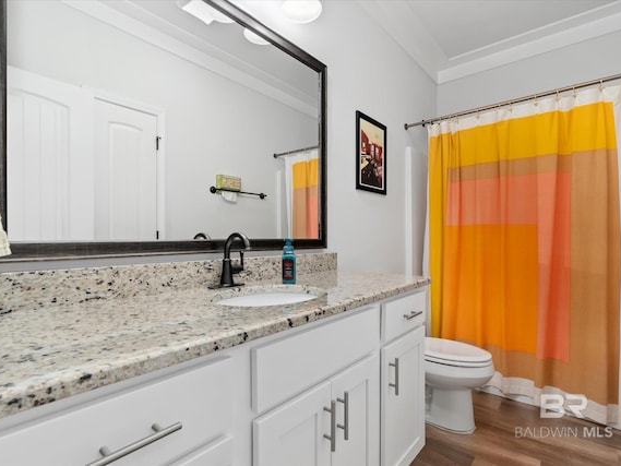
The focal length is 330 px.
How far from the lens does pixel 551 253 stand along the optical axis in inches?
82.8

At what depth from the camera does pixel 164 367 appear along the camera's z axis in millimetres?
533

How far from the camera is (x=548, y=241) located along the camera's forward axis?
2098 millimetres

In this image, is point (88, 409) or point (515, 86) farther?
point (515, 86)

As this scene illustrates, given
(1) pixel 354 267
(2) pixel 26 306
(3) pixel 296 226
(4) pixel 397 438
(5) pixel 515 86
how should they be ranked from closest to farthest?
(2) pixel 26 306
(4) pixel 397 438
(3) pixel 296 226
(1) pixel 354 267
(5) pixel 515 86

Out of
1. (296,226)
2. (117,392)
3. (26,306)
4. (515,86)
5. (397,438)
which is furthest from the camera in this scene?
(515,86)

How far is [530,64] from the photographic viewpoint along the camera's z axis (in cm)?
267

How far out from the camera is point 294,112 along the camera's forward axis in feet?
5.40

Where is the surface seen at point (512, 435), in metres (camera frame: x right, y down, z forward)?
(1.10, 1.10, 1.85)

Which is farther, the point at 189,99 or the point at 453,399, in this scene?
the point at 453,399

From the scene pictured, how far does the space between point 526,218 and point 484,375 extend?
1.05 meters

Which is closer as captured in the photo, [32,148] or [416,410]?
[32,148]

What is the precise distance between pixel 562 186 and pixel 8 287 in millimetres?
2663

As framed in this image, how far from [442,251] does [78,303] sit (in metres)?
2.33

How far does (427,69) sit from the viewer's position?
2.88 metres

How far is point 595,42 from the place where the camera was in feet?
7.97

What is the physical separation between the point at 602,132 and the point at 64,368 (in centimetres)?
263

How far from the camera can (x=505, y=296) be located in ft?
7.43

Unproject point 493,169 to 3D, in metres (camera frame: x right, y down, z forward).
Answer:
(1.26, -0.43, 2.33)

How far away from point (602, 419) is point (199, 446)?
2356mm

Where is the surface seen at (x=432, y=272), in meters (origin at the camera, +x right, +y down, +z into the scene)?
(0.93, 0.30, 2.57)

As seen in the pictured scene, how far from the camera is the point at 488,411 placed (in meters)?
2.10

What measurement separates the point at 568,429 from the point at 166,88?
2630 mm
